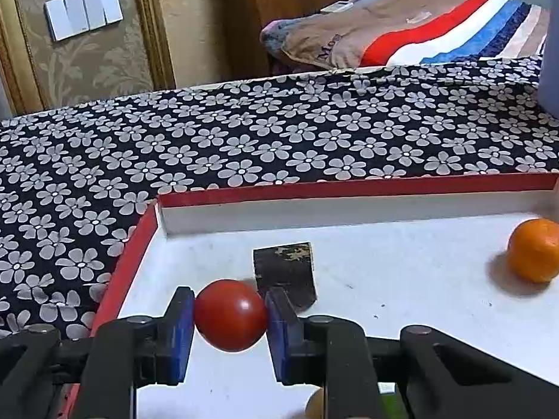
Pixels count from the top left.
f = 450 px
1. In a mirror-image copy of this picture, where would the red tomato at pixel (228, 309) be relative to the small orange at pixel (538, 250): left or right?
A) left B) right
B)
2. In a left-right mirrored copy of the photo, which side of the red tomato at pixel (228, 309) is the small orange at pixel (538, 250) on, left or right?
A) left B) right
A)
